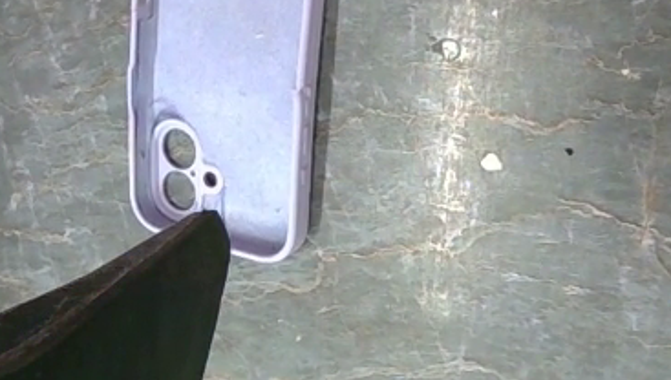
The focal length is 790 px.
Give the depth of point (421, 130) relative to the camera. Use inches. No need to be exact.
11
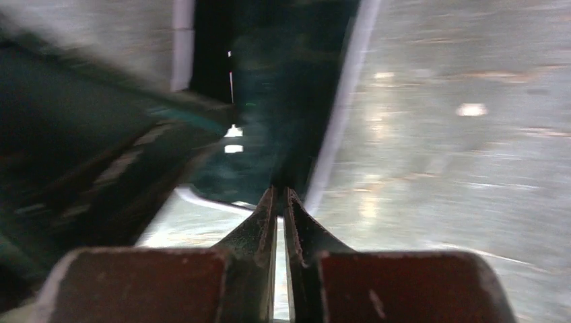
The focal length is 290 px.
Give the depth of point (147, 124) relative to the camera. Use inches. No need to be exact.
4
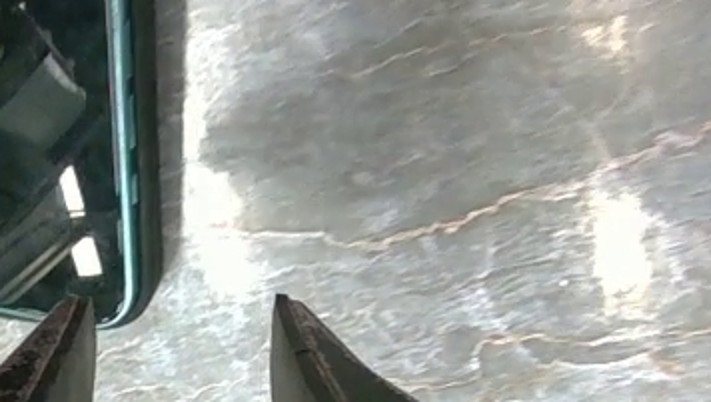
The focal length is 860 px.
Give the depth of point (638, 13) relative to the camera. Use inches. No need to be exact.
6
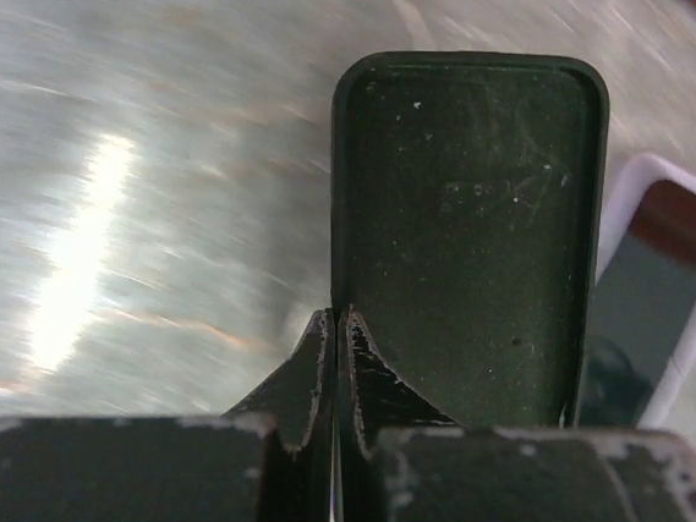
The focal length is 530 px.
Give the depth of point (14, 204) relative to the camera. Use inches. No need to be exact.
7
